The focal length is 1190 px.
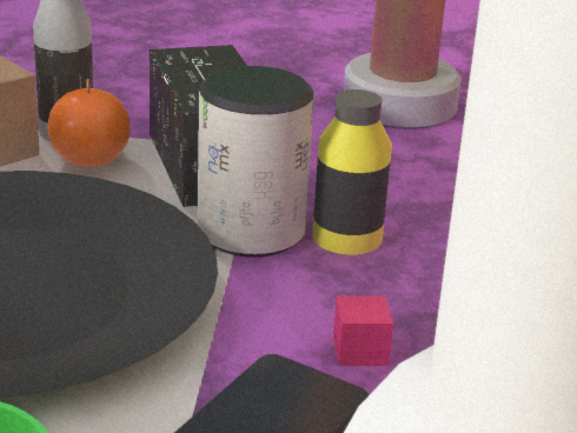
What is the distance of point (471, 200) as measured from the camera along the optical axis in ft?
0.876

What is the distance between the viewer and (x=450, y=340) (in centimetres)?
28.6

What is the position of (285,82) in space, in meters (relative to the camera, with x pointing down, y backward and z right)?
(-0.087, -0.774, -0.002)

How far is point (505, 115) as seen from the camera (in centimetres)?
25.0

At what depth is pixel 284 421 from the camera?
2.061ft

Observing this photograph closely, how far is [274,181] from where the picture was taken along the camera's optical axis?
76.5cm

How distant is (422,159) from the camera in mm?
943

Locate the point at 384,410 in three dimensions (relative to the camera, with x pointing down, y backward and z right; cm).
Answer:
(5.2, -32.0, 2.6)

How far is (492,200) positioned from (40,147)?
0.706 m

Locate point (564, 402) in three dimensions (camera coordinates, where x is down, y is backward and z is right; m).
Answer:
(0.042, -0.270, 0.063)

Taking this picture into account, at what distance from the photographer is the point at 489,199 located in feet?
0.856

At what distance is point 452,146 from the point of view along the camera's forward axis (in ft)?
3.174

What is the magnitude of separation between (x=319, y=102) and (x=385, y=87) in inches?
2.98

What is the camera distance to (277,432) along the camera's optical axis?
620mm

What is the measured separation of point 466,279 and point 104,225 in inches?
21.76
